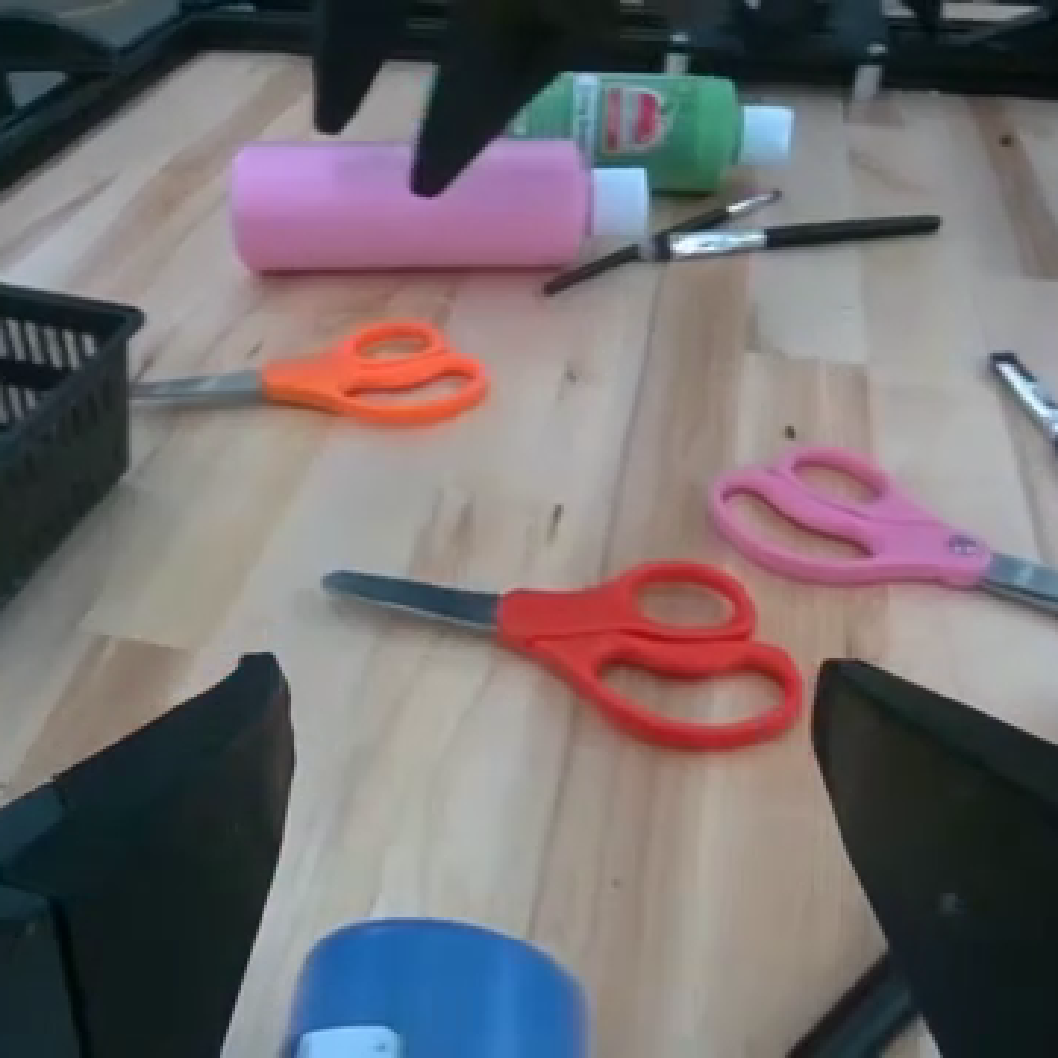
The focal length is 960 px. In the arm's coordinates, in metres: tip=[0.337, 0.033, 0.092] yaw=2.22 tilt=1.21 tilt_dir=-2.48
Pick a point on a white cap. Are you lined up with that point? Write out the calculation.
White cap: pixel (618, 186)
Going straight down, the gripper lands at: (562, 948)
Gap right in the image ≈ 0.040 m
Gap up in the image ≈ 0.309 m
Image right, in the arm's axes = (cos(yaw), sin(yaw)) = (cos(2.22), sin(2.22)) = (-0.605, 0.797)
Image up, in the arm's axes = (-sin(yaw), cos(yaw)) = (-0.797, -0.605)
Move = gap right × image right + gap up × image up = 0.040 × (-0.605, 0.797) + 0.309 × (-0.797, -0.605) = (-0.270, -0.155) m
Goal = tip + move = (0.337, 0.033) + (-0.270, -0.155) = (0.067, -0.122) m
Distance to move = √((-0.270)² + (-0.155)²) = 0.311 m
Lined up (within 0.02 m)? 0.311 ≥ 0.02, so no
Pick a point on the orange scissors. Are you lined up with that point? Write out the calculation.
Orange scissors: pixel (392, 357)
Going straight down, the gripper lands at: (562, 948)
Gap right in the image ≈ -0.048 m
Gap up in the image ≈ 0.236 m
Image right, in the arm's axes = (cos(yaw), sin(yaw)) = (cos(2.22), sin(2.22)) = (-0.605, 0.797)
Image up, in the arm's axes = (-sin(yaw), cos(yaw)) = (-0.797, -0.605)
Move = gap right × image right + gap up × image up = -0.048 × (-0.605, 0.797) + 0.236 × (-0.797, -0.605) = (-0.159, -0.181) m
Goal = tip + move = (0.337, 0.033) + (-0.159, -0.181) = (0.178, -0.148) m
Distance to move = √((-0.159)² + (-0.181)²) = 0.241 m
Lined up (within 0.02 m)? 0.241 ≥ 0.02, so no
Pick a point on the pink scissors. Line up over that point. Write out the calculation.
Pink scissors: pixel (921, 548)
Going straight down, the gripper lands at: (562, 948)
Gap right in the image ≈ 0.109 m
Gap up in the image ≈ 0.130 m
Image right, in the arm's axes = (cos(yaw), sin(yaw)) = (cos(2.22), sin(2.22)) = (-0.605, 0.797)
Image up, in the arm's axes = (-sin(yaw), cos(yaw)) = (-0.797, -0.605)
Move = gap right × image right + gap up × image up = 0.109 × (-0.605, 0.797) + 0.130 × (-0.797, -0.605) = (-0.170, 0.008) m
Goal = tip + move = (0.337, 0.033) + (-0.170, 0.008) = (0.167, 0.041) m
Distance to move = √((-0.170)² + 0.008²) = 0.170 m
Already lined up (within 0.02 m)? 0.170 ≥ 0.02, so no
